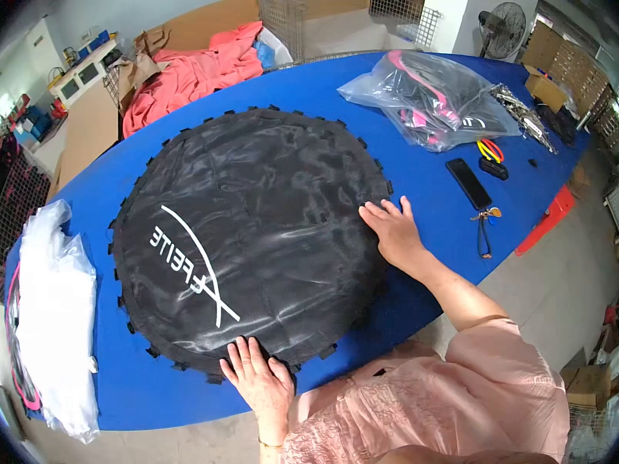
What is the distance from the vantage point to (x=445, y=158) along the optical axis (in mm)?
590

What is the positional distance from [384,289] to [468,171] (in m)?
0.441

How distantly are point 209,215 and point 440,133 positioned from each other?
2.098ft

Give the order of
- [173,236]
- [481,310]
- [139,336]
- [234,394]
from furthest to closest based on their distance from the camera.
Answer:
[173,236] → [139,336] → [234,394] → [481,310]

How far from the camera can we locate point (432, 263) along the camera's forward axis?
1.286ft

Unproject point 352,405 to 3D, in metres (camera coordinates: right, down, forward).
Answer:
(0.053, 0.223, 0.244)

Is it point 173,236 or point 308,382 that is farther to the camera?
point 173,236

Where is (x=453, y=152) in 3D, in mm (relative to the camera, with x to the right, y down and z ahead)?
(436, -241, 600)

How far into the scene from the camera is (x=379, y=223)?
460 mm

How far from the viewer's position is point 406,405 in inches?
7.52

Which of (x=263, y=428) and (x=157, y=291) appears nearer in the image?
(x=263, y=428)

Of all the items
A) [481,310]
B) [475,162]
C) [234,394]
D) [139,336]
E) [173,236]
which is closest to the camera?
[481,310]

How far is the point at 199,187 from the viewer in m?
0.571

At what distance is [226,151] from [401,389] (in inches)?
26.46

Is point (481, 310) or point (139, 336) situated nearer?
point (481, 310)

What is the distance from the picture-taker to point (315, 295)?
44.2cm

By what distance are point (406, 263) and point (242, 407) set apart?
1.384ft

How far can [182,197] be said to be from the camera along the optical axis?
0.560 meters

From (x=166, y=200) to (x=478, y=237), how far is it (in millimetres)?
819

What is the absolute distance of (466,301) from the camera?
13.18 inches

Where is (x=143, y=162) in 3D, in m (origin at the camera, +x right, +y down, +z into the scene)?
(-0.541, -0.224, 0.614)

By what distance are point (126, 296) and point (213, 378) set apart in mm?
294

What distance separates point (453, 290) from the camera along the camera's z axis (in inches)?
13.88
